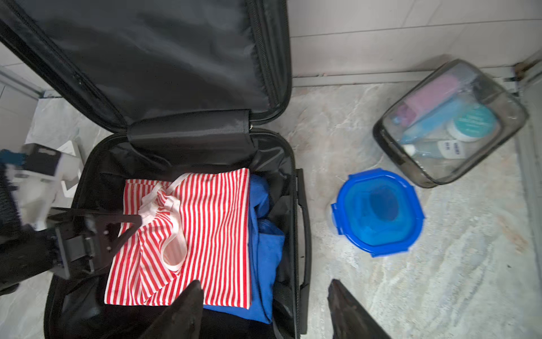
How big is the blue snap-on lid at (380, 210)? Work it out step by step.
Physical span ≈ 8.8 cm
Edges: (358, 247), (401, 177)
Apparent span = √((401 - 358)² + (247 - 177)²) = 82 px
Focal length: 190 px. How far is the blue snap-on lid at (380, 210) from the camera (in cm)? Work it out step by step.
Distance from the camera = focal length · physical span / apparent span = 190 · 8.8 / 82 = 20.4 cm
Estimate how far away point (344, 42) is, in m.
0.357
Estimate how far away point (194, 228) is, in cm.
33.8
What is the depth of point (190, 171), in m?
0.396
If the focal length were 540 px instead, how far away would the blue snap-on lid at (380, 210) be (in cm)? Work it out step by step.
Distance from the camera = focal length · physical span / apparent span = 540 · 8.8 / 82 = 58.0 cm
